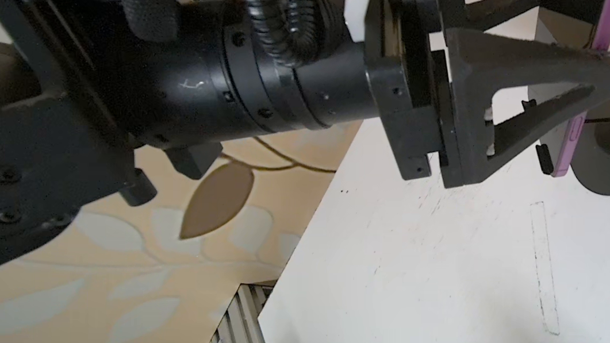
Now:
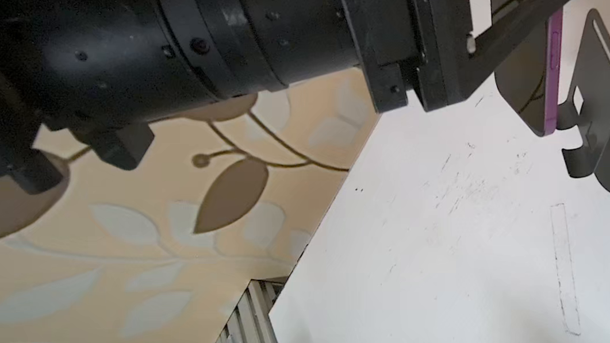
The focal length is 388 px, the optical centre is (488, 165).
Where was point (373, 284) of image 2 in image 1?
[358, 286]
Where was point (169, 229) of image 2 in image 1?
[154, 236]
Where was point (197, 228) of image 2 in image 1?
[183, 234]
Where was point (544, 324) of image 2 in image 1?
[524, 324]
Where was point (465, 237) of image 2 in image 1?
[447, 237]
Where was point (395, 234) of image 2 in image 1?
[379, 236]
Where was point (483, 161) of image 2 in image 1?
hidden
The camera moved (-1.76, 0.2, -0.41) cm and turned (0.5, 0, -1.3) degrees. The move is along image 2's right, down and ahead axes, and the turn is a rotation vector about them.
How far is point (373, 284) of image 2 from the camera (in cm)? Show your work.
In image 1: (358, 286)
Lens distortion: small, but non-square pixels can throw off triangulation
Estimated depth ≈ 40.6 cm
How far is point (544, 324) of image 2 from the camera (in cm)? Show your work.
In image 1: (524, 324)
Lens distortion: small, but non-square pixels can throw off triangulation
Estimated depth ≈ 28.3 cm
